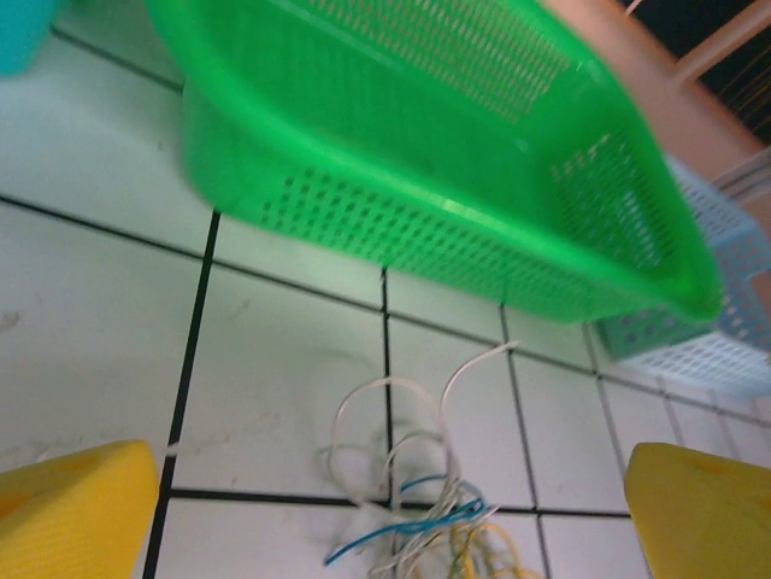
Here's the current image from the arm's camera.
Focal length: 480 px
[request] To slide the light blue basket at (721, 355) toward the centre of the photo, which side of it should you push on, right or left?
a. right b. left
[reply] a.
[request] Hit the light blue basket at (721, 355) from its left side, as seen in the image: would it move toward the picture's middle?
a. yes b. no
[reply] b.
